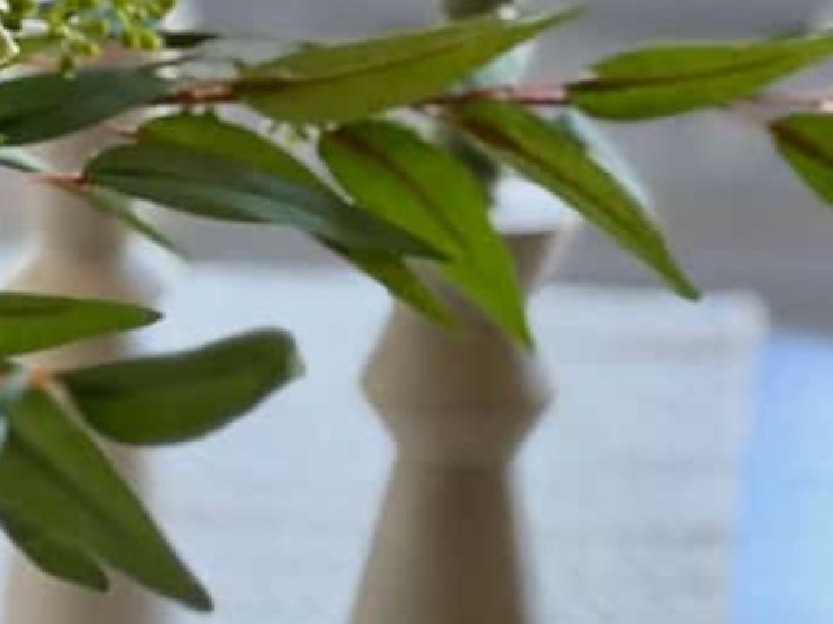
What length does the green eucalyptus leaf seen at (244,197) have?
0.3 feet

